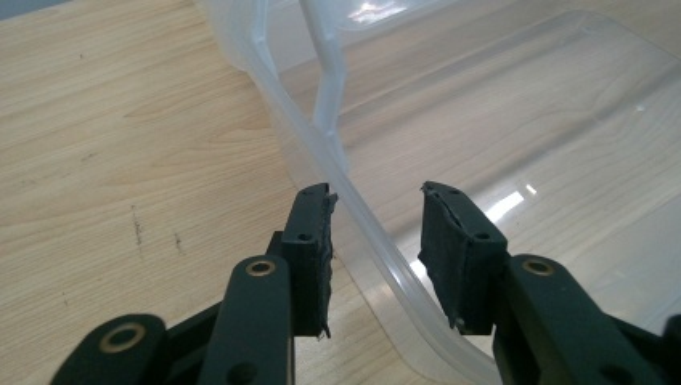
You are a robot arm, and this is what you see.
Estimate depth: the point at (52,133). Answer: 25.0 cm.
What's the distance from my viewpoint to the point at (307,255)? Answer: 7.5 cm.
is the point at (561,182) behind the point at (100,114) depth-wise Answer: No.
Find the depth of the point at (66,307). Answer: 18.7 cm.
